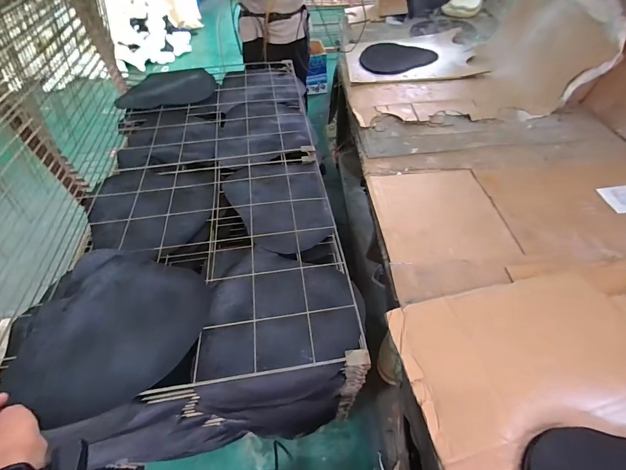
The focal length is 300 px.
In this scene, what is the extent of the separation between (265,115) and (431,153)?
1.985ft

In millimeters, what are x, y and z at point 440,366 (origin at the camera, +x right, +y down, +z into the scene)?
(259, 269, 605)

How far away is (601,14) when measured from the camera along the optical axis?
109.5 centimetres

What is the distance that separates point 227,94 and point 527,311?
3.712 ft

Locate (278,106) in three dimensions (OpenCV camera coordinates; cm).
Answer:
(-12.2, -45.7, 105.8)

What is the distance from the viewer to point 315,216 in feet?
2.467

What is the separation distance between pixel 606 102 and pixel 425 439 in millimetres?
1451

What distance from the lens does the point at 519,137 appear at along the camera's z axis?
3.660 feet

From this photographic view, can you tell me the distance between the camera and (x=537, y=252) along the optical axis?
0.784 m

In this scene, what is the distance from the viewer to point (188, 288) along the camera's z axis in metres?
0.591

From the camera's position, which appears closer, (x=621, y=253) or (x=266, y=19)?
(x=621, y=253)

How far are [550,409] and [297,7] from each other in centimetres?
161.6

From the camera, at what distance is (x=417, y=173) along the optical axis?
1022 millimetres

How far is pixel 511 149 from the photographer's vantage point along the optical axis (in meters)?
1.078

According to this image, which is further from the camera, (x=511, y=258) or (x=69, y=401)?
(x=511, y=258)

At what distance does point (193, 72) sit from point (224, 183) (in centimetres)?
65.4

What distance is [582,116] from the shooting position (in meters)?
1.188

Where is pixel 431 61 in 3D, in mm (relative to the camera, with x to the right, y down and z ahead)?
(592, -869, 1484)

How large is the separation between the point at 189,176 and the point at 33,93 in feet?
1.217

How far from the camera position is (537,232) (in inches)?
32.89

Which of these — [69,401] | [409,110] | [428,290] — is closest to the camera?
[69,401]

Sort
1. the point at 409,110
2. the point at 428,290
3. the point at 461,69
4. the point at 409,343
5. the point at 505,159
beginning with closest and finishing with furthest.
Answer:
the point at 409,343 → the point at 428,290 → the point at 505,159 → the point at 409,110 → the point at 461,69

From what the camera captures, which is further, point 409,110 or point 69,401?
point 409,110
